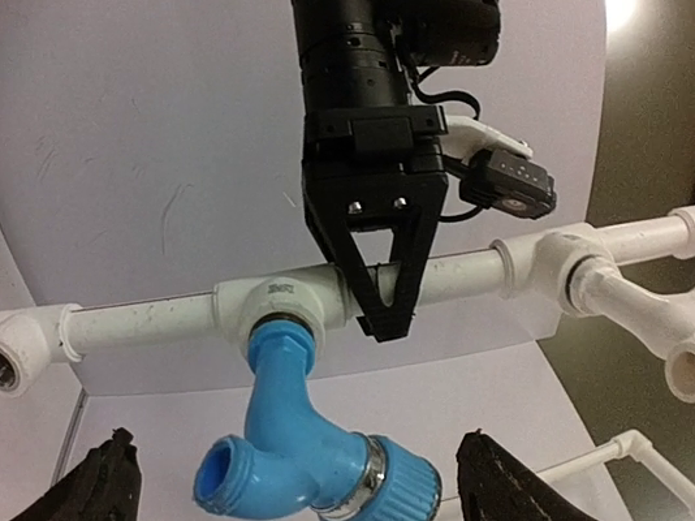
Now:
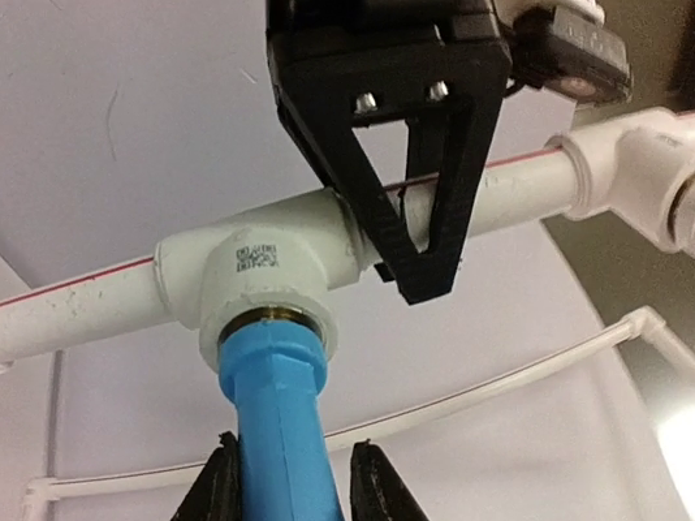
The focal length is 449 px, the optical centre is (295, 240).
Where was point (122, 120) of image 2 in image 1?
[176, 220]
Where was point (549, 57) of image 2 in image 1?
[487, 184]
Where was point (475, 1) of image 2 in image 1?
[427, 148]
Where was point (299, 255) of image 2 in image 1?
[307, 292]
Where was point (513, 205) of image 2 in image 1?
[456, 281]
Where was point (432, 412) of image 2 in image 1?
hidden
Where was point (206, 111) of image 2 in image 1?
[249, 224]
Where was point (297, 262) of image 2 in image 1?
[305, 295]
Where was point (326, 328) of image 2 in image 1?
[317, 334]
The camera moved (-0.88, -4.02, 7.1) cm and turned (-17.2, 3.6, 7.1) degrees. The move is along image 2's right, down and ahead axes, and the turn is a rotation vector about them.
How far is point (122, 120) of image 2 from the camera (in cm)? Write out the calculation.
In image 1: (176, 220)
Lens distortion: too large to triangulate
Depth by eye ≈ 51.8 cm
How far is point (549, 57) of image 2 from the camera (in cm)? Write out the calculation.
In image 1: (487, 184)
Lens distortion: too large to triangulate
Depth by eye ≈ 13.1 cm
